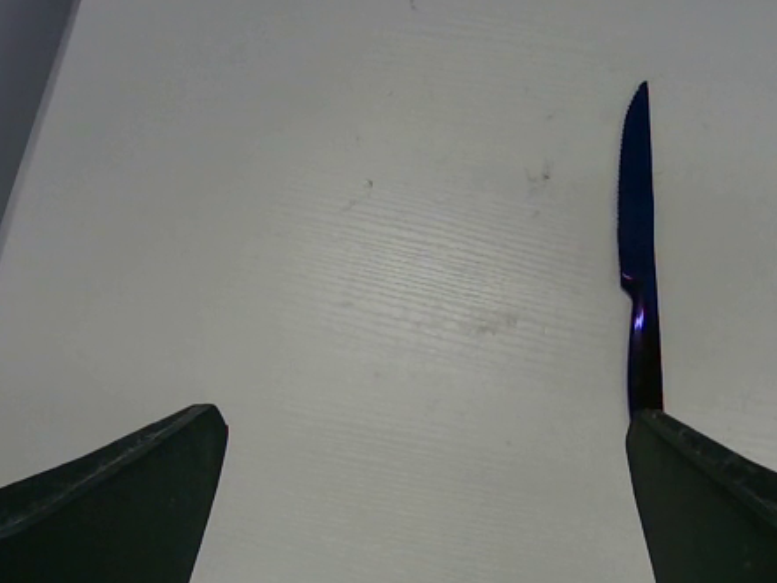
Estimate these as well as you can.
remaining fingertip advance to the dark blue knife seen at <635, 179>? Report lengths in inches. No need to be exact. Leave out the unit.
9
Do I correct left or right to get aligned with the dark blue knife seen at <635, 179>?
right
